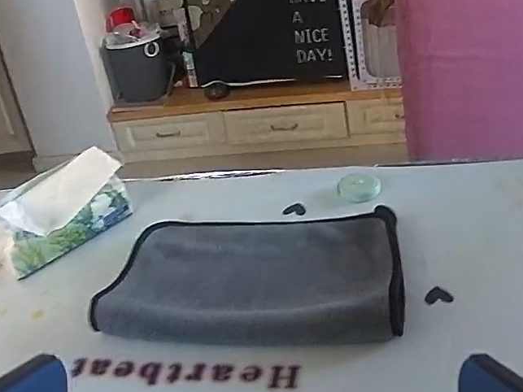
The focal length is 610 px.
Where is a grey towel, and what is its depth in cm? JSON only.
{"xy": [193, 282], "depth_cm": 61.5}
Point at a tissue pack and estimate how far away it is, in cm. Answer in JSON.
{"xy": [76, 201], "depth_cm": 69.9}
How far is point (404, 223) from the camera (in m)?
0.66
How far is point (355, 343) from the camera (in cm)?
51.9
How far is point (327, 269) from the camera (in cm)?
59.6
